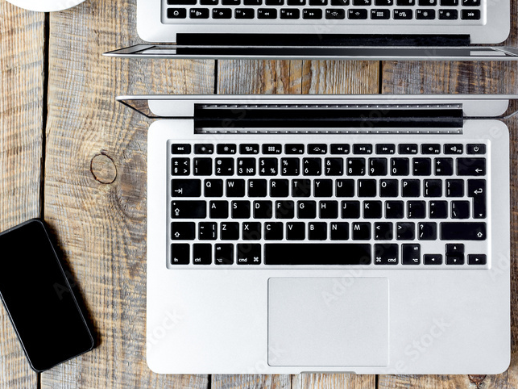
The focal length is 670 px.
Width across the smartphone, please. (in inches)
2.5
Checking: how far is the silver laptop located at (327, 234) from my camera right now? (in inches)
23.4
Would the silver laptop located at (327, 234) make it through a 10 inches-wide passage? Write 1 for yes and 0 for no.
0
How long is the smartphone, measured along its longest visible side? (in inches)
5.2
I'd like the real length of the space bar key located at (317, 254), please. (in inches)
3.7
